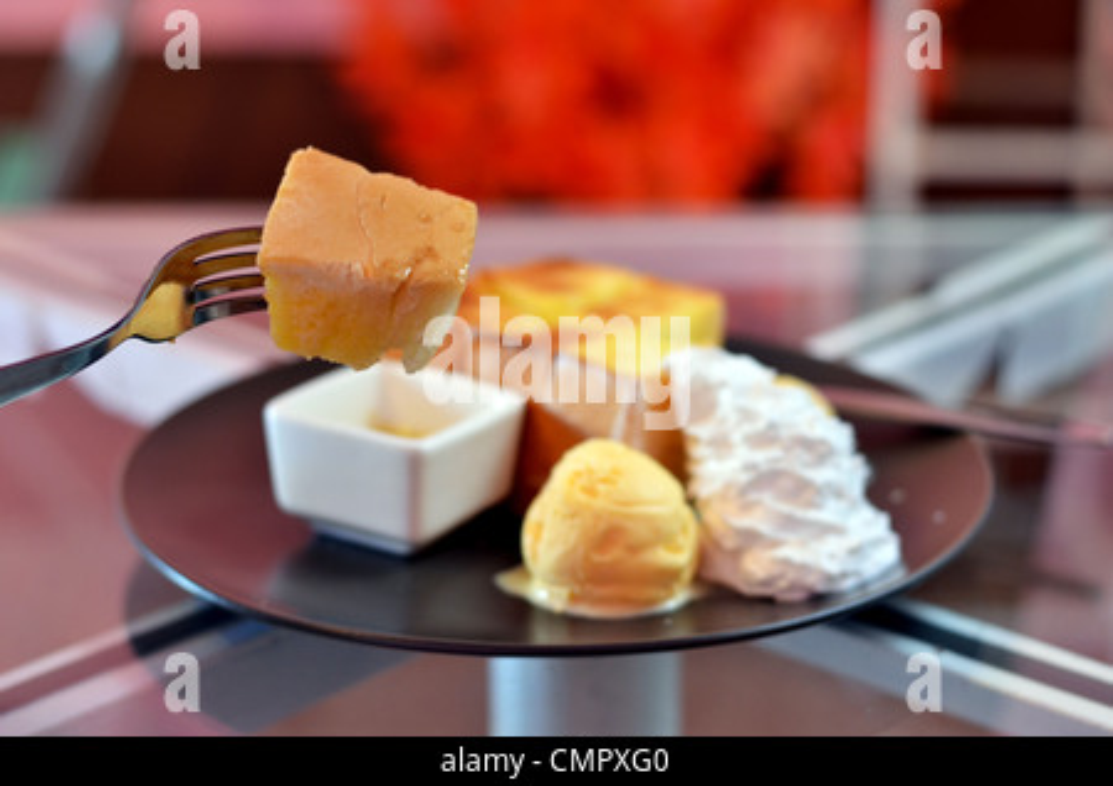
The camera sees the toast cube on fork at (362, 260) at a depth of 49.3 centimetres.
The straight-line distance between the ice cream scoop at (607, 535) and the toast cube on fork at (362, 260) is 12.4 centimetres.
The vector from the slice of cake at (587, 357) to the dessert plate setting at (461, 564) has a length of 9.8 centimetres.
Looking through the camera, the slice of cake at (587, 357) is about 67.0 centimetres away.
